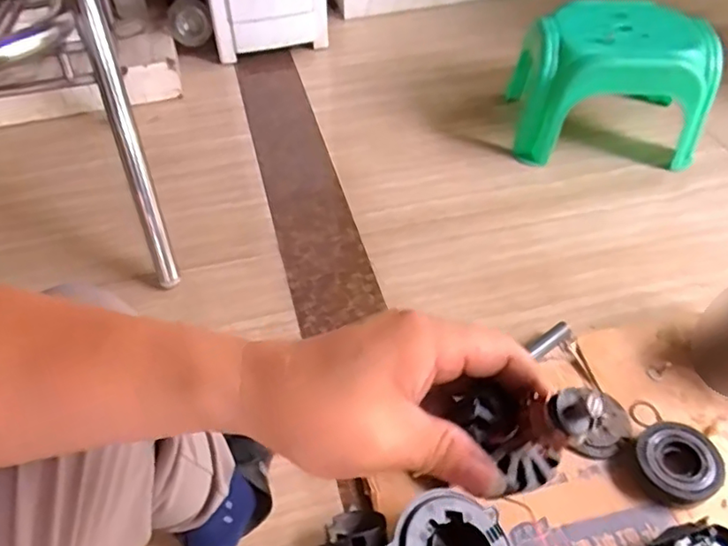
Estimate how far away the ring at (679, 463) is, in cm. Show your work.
Edges: (636, 463), (724, 464)
Actual span: about 11.6 cm
Apparent span = sqrt((724 - 636)^2 + (464 - 463)^2) = 88 px
Focal length: about 600 px
Distance = focal length * actual span / apparent span = 600 * 11.6 / 88 = 79.1 cm
